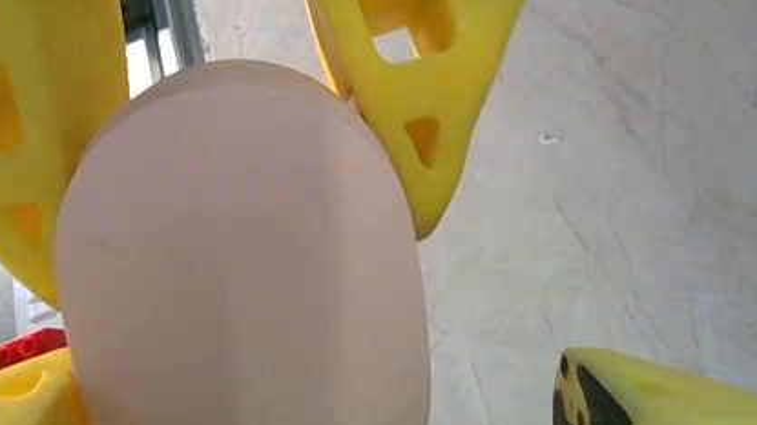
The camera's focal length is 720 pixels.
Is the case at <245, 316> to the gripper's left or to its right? Left.
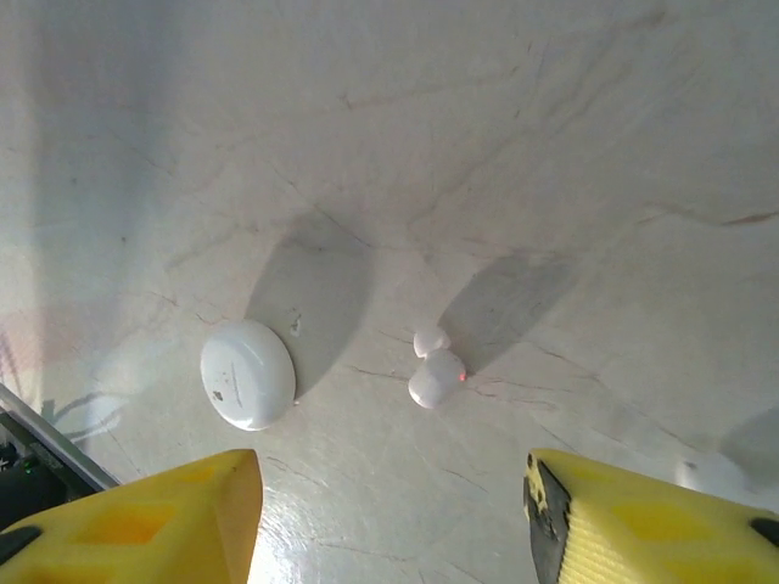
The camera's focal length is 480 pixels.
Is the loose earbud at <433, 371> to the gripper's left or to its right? Right.
